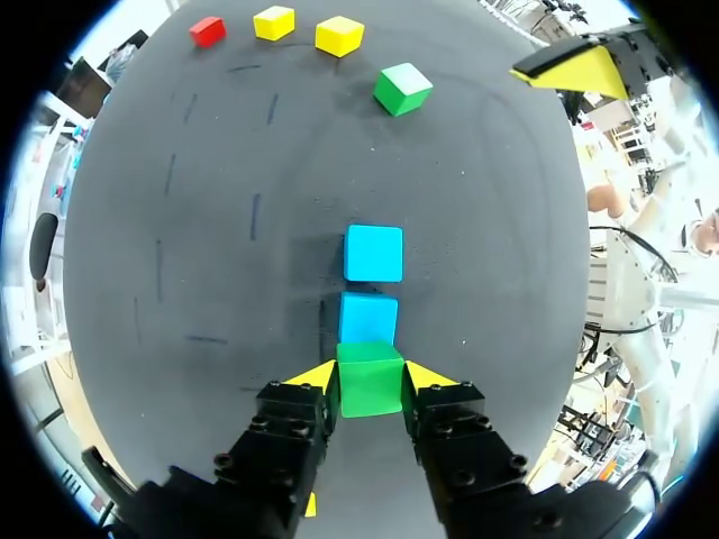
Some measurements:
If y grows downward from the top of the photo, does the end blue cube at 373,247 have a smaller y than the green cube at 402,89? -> no
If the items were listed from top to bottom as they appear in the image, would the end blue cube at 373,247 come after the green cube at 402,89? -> yes
